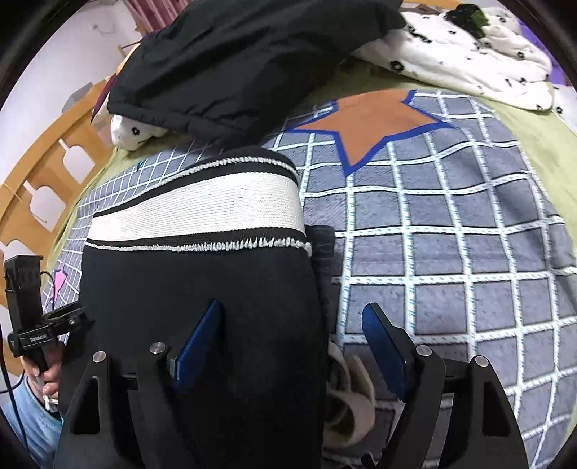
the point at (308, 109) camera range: 265 millimetres
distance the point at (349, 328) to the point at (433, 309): 53 millimetres
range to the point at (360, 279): 136 millimetres
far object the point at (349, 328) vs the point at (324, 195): the point at (324, 195)
